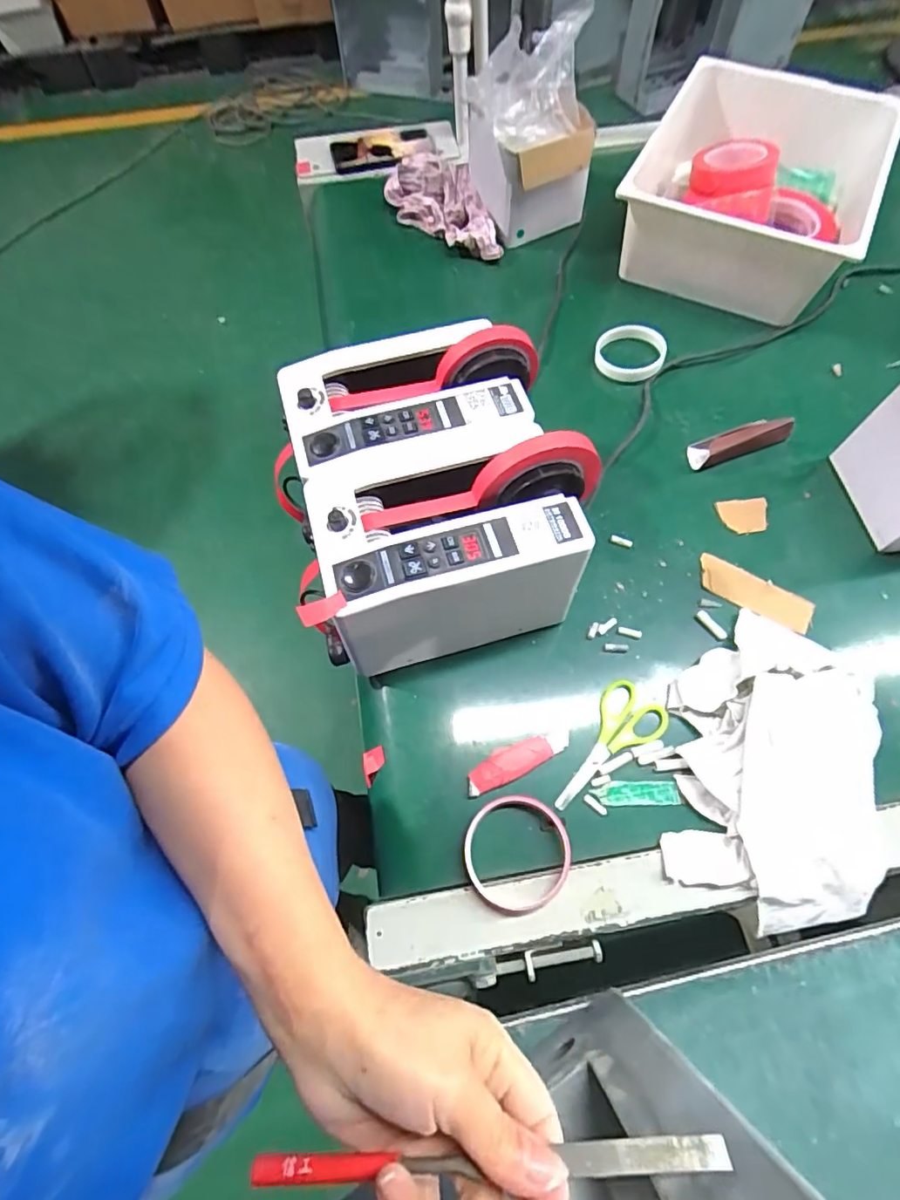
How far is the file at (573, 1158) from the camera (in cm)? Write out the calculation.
Opposite edges: (249, 1176), (728, 1151)
Actual span parallel to the image plane ≈ 18.5 cm
Span in pixels = √((728 - 249)² + (1176 - 1151)²) = 480 px
Focal length ≈ 550 px
Distance from the camera = focal length × actual span / span in pixels = 550 × 18.5 / 480 = 21.2 cm
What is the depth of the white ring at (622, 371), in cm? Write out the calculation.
Opposite edges: (593, 354), (667, 354)
Actual span parallel to the image plane ≈ 9.1 cm
Span in pixels = 667 - 593 = 74 px
Distance from the camera = focal length × actual span / span in pixels = 550 × 9.1 / 74 = 67.6 cm
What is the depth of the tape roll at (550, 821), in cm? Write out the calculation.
Opposite edges: (516, 794), (516, 917)
Actual span parallel to the image plane ≈ 9.9 cm
Span in pixels = 917 - 794 = 123 px
Distance from the camera = focal length × actual span / span in pixels = 550 × 9.9 / 123 = 44.3 cm
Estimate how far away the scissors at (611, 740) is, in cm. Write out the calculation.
Opposite edges: (554, 801), (668, 716)
Actual span parallel to the image plane ≈ 12.8 cm
Span in pixels = √((668 - 554)² + (801 - 716)²) = 142 px
Distance from the camera = focal length × actual span / span in pixels = 550 × 12.8 / 142 = 49.6 cm
